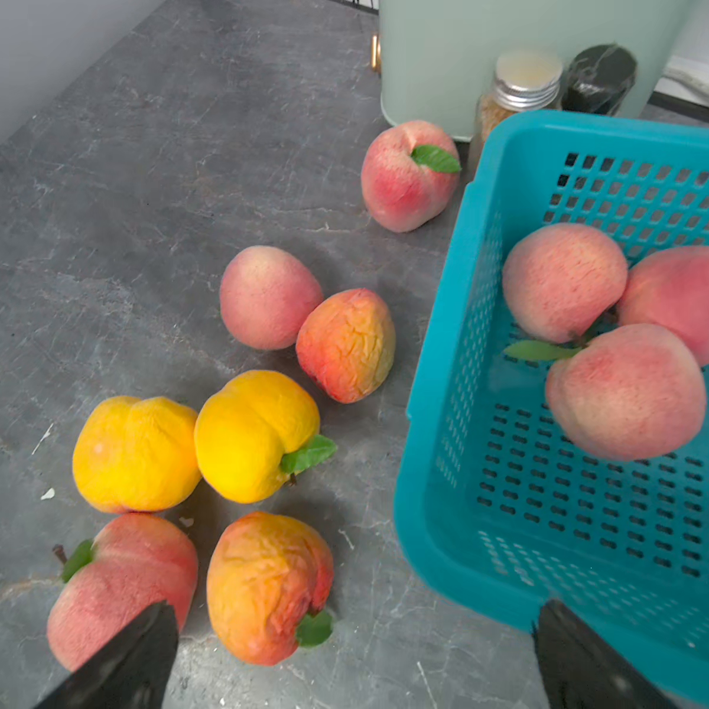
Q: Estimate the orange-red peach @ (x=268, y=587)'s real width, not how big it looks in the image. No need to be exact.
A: approx. 3 inches
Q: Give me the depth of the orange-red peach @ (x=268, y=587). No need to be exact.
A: approx. 8 inches
